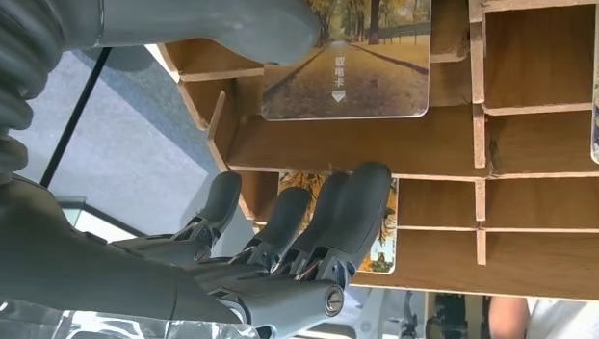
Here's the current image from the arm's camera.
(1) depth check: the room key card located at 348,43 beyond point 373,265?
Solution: nope
